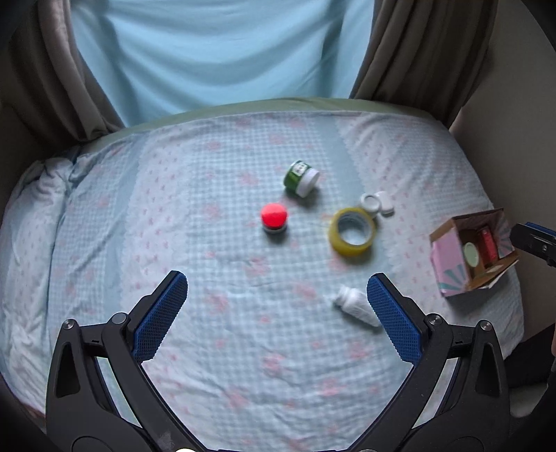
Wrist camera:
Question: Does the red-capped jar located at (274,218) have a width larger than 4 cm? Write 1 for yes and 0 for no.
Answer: 1

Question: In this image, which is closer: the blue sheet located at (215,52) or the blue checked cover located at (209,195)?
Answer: the blue checked cover

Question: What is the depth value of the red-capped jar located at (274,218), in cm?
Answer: 42.0 cm

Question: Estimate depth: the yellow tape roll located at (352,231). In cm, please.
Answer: 45.3 cm

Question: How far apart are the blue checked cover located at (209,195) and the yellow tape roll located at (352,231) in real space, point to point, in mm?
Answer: 338 mm

